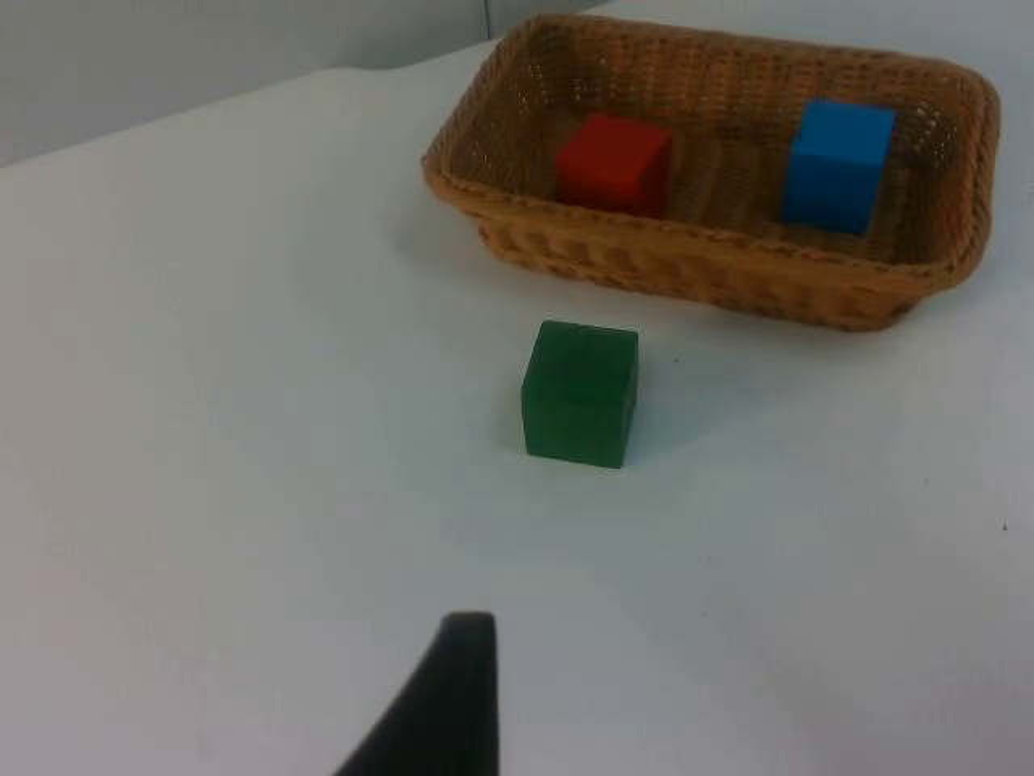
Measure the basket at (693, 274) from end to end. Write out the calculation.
Physical size ≈ 29.4 cm
Edges: (435, 137), (992, 206)
Size in pixels = √((992 - 435)² + (206 - 137)²) = 561 px
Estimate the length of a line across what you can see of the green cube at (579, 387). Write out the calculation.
Physical size ≈ 6.7 cm
Edges: (570, 461), (587, 325)
Size in pixels = √((587 - 570)² + (461 - 325)²) = 137 px
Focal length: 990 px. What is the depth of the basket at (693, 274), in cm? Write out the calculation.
Depth = focal length × physical size / size in pixels = 990 × 29.4 / 561 = 51.9 cm
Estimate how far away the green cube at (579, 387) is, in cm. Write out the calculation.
Depth = focal length × physical size / size in pixels = 990 × 6.7 / 137 = 48.4 cm
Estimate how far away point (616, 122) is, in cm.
56.5
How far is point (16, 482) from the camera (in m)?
0.506
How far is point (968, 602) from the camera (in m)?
0.431
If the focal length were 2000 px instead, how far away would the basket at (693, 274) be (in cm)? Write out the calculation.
Depth = focal length × physical size / size in pixels = 2000 × 29.4 / 561 = 104.8 cm
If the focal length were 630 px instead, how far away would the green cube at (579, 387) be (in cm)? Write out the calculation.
Depth = focal length × physical size / size in pixels = 630 × 6.7 / 137 = 30.8 cm
